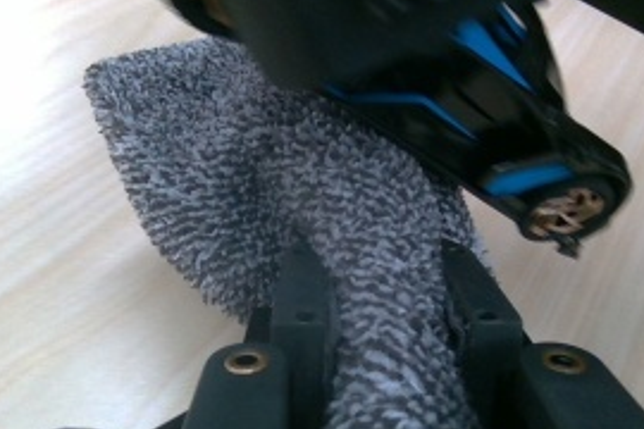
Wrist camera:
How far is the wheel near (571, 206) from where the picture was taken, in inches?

4.5 in.

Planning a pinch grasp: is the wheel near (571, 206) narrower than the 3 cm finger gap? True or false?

True.

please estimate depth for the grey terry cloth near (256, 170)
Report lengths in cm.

11.5 cm.

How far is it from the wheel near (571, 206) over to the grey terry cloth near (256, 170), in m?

0.070 m.

